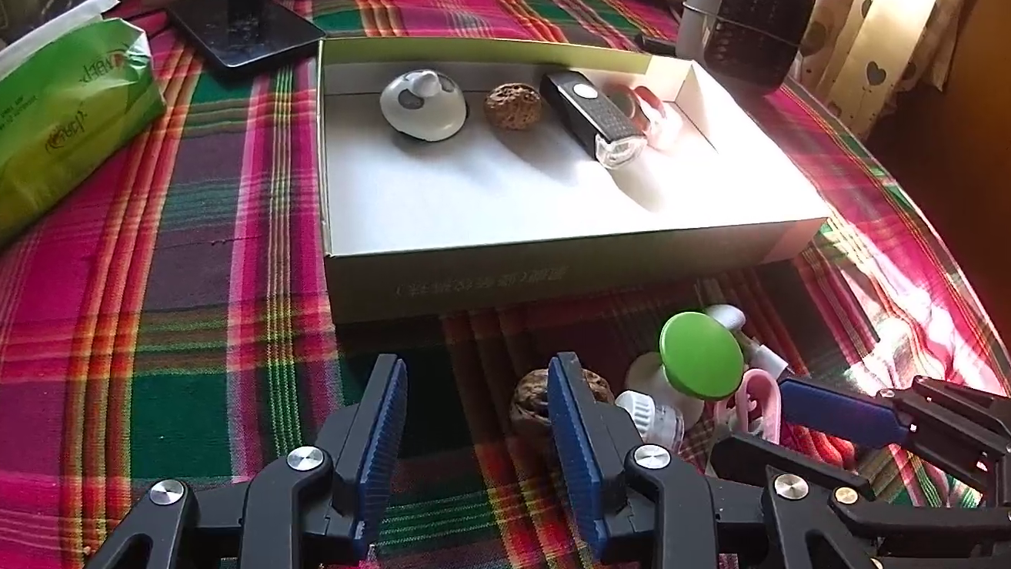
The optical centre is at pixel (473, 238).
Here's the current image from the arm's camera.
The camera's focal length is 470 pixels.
Relative to the camera, what is the 3D location of the phone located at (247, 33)? Give three values in metres along the axes x right, y down, z forward.
-0.150, -0.140, 0.264
How many metres is the white round gadget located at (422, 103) from the camera along each axis? The axes are x right, y down, z forward; give signed x, y, z.
-0.025, -0.068, 0.218
Using a camera-centered coordinate system with x right, y down, z forward, where is the walnut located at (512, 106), in metres?
0.018, -0.069, 0.225
With axes x right, y down, z forward, give the vector in metres that goes from the camera to the green disc.
0.072, 0.034, 0.138
